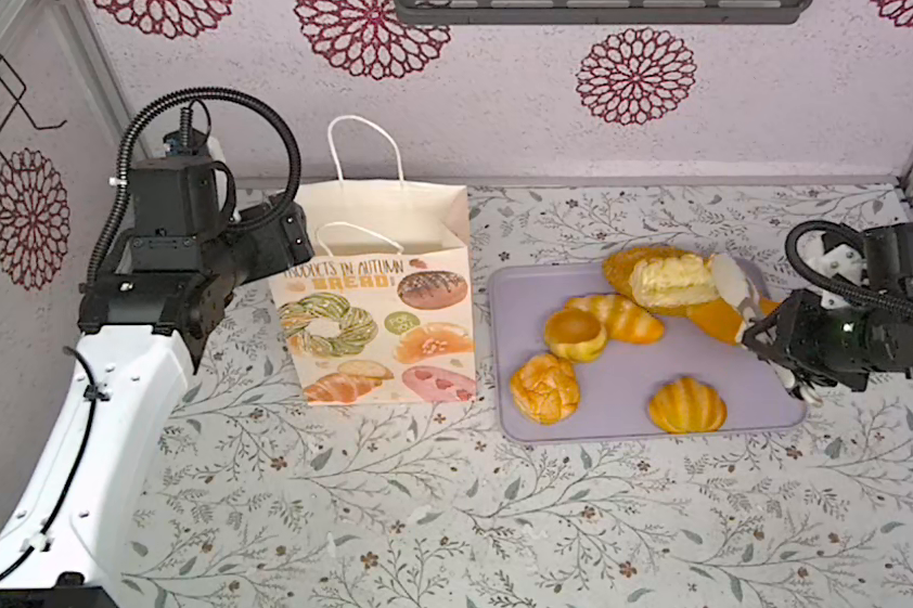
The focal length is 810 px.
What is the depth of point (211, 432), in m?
0.98
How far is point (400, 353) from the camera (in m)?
0.92
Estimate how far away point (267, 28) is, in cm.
107.6
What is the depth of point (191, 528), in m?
0.90
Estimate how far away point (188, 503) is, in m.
0.92
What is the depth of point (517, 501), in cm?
92.3
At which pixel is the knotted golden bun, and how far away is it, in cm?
(545, 388), 96.6 cm
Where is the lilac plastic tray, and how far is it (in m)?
(614, 400), 0.995 m
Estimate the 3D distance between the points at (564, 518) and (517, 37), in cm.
62.4
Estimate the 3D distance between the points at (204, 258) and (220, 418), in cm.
41.2
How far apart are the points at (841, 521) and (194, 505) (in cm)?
73.2
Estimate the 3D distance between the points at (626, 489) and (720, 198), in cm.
50.3
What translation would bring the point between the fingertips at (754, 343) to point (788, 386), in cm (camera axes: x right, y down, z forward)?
0.7, 3.2, -8.0
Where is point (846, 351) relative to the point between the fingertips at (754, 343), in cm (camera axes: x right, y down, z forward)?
3.6, -0.6, -13.4
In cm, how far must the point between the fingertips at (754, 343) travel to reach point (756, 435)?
20.1
